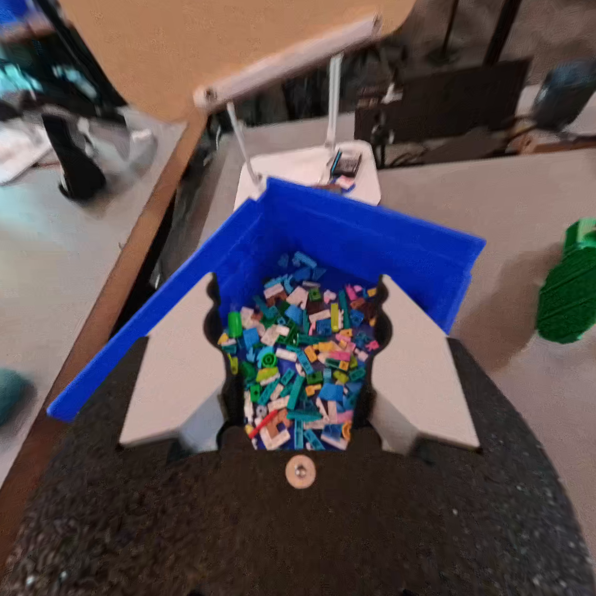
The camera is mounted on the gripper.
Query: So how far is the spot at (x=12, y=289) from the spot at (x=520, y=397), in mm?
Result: Close to 548 millimeters.
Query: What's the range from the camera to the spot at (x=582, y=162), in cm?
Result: 33.5 centimeters.
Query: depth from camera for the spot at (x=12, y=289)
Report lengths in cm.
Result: The depth is 29.3 centimeters.
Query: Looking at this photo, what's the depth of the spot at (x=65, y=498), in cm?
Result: 4.9 centimeters.
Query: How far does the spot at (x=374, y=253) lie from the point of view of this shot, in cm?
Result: Approximately 26.1 centimeters.
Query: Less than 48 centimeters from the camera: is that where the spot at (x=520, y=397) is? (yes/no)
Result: yes
